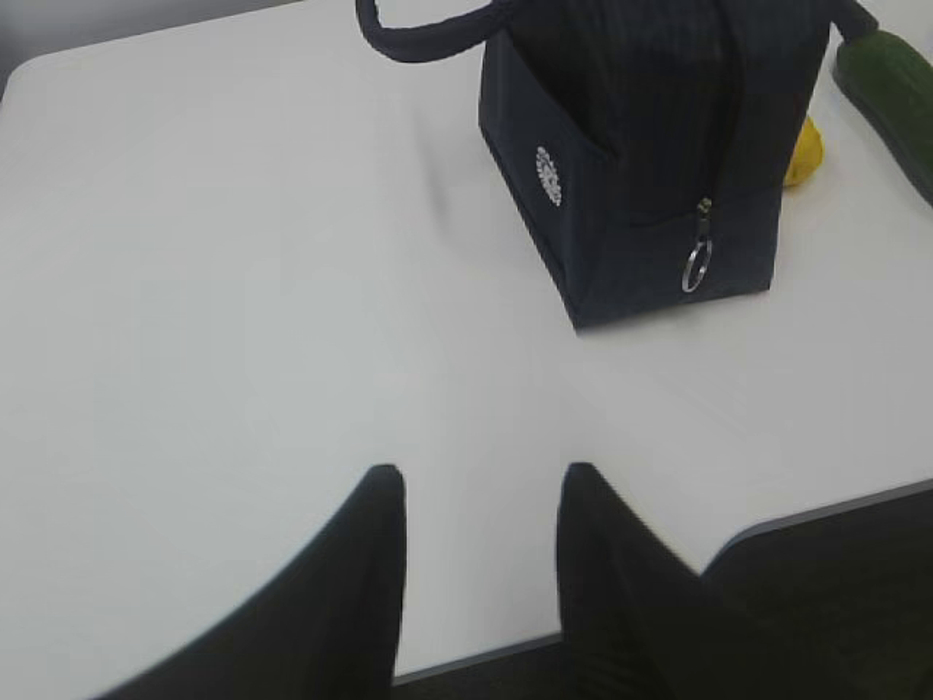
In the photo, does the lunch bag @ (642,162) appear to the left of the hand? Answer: No
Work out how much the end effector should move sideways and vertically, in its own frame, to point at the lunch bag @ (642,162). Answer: Right 7.6 cm, up 2.8 cm
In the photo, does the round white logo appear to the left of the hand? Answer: No
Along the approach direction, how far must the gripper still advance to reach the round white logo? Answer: Approximately 30.9 cm
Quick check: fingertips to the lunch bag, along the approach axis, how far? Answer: Approximately 23.4 cm
